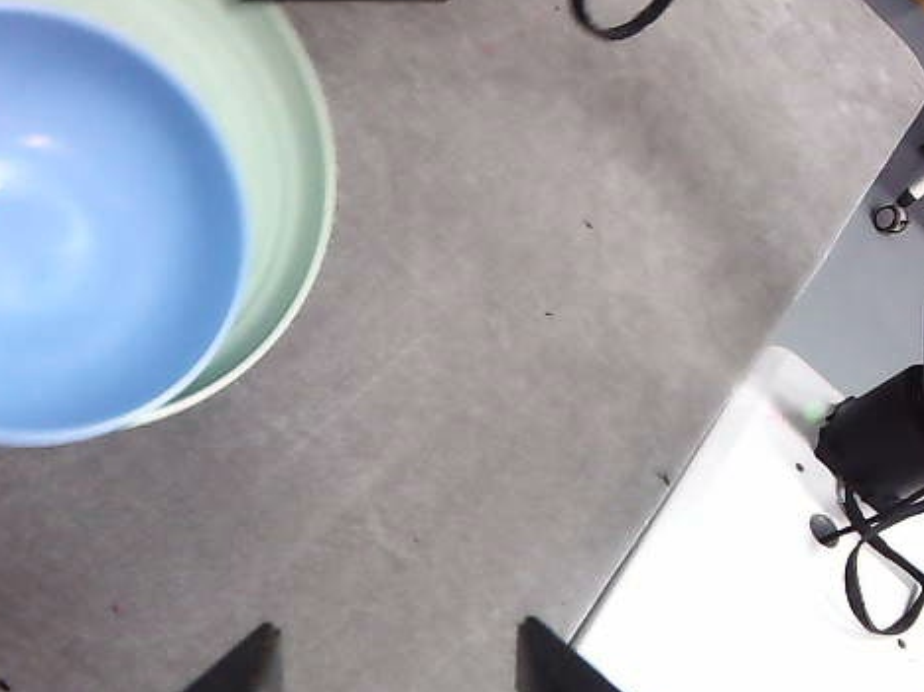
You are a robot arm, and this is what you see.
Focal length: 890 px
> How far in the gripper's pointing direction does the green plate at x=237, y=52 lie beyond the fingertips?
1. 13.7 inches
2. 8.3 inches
1
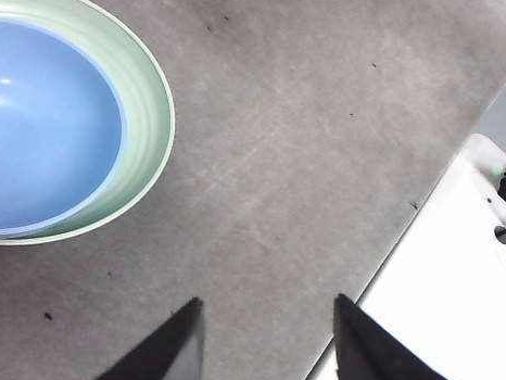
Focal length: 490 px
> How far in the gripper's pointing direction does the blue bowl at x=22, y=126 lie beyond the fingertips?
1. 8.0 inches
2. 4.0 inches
1
